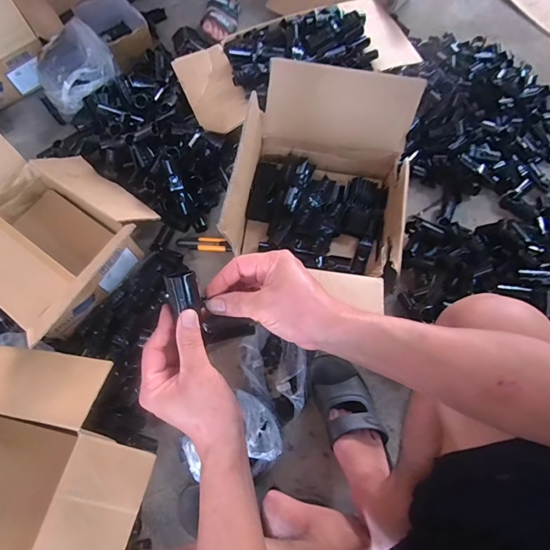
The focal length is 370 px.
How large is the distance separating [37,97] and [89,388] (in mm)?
963

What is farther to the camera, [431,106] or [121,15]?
[121,15]

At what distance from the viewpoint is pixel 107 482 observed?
569 mm

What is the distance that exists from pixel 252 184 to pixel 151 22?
776 mm

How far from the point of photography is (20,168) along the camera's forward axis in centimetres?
85.8

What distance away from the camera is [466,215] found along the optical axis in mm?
986

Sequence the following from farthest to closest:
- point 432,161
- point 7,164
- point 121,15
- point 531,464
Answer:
point 121,15 > point 432,161 > point 7,164 > point 531,464

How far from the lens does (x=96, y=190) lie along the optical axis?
837mm

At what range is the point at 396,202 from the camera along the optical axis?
0.851 m

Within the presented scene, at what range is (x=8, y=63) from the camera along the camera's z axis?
1.040 metres

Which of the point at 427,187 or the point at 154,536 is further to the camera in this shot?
the point at 427,187

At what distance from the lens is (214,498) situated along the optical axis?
0.318 m

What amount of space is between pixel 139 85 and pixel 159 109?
0.110 m

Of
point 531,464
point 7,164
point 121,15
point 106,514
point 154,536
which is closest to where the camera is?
point 531,464

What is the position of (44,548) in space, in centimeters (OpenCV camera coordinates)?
(-34.5, 40.8, 49.8)

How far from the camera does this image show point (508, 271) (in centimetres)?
77.1

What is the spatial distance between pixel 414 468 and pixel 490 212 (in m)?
0.712

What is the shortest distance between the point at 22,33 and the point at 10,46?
0.164 feet

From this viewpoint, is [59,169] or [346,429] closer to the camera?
[346,429]

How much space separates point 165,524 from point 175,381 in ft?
1.702

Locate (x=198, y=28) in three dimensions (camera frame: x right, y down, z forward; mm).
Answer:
(-237, -741, 1191)

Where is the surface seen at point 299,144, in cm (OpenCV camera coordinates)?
(5.1, -28.6, 86.9)

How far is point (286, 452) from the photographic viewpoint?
0.730 m
